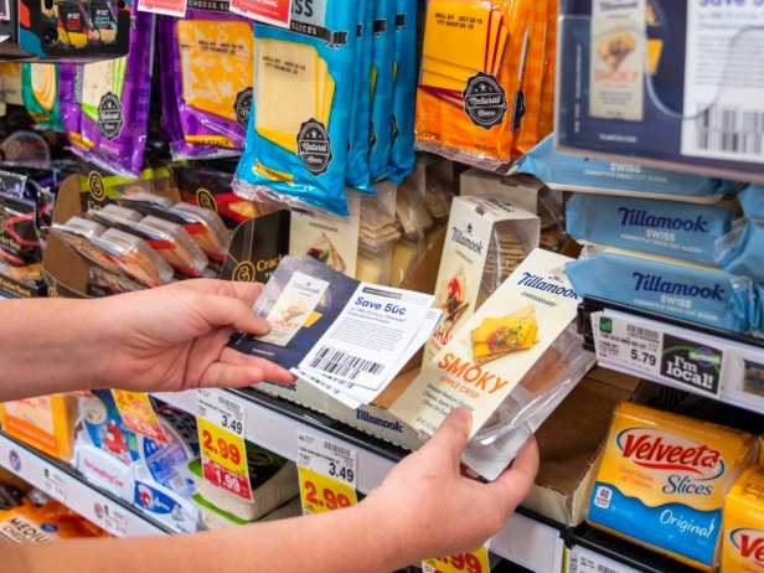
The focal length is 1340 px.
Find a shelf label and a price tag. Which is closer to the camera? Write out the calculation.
Shelf label: pixel (656, 354), depth ≈ 94.6 cm
Price tag: pixel (223, 442), depth ≈ 138.2 cm
Compare the depths: 94.6 < 138.2
Closer to the camera: shelf label
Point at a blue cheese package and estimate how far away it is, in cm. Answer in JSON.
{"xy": [617, 176], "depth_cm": 94.7}
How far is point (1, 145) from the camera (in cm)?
171.0
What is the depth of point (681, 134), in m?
0.834
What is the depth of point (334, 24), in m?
1.176
